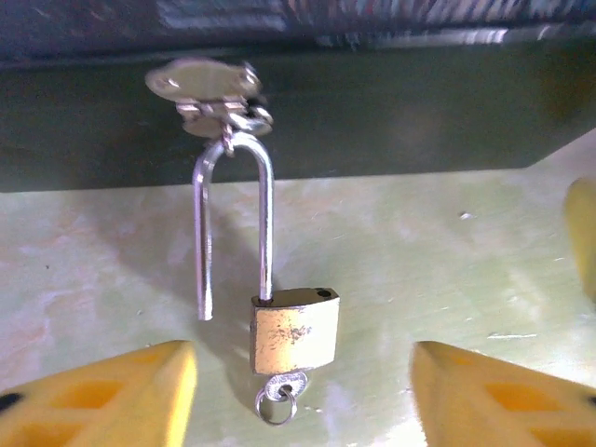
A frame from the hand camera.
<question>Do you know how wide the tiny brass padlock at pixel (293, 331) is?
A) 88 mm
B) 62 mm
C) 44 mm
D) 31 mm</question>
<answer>D) 31 mm</answer>
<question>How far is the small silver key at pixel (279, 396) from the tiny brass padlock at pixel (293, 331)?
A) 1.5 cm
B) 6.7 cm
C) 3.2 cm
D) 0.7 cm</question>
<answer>C) 3.2 cm</answer>
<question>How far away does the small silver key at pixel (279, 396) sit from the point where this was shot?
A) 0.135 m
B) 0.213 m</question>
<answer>A) 0.135 m</answer>
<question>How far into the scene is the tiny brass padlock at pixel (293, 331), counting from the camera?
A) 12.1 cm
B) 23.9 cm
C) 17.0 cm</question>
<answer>A) 12.1 cm</answer>
